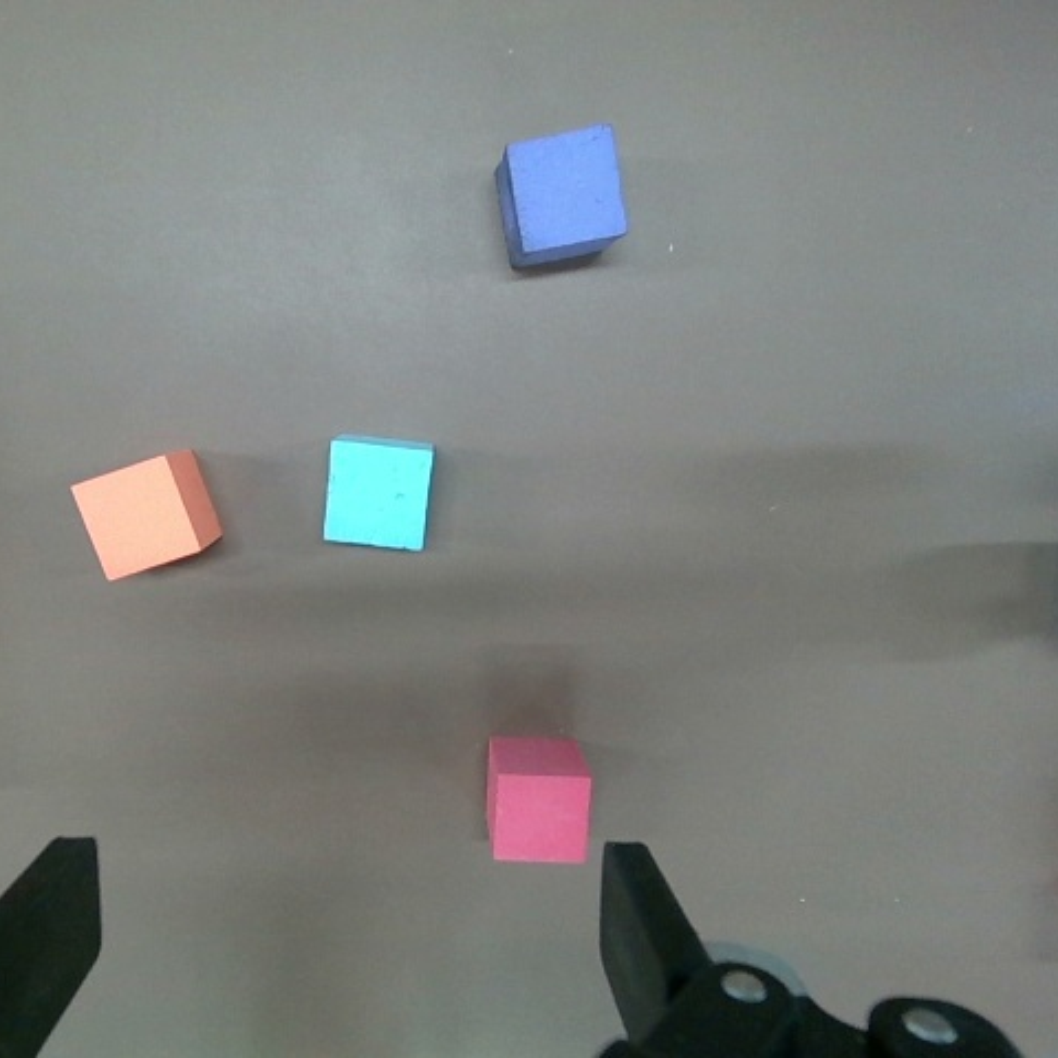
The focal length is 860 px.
The span of the blue block at pixel column 380, row 479 from edge to edge is 2 inches.
The estimated width of the resting block at pixel column 148, row 512 is 3 inches.
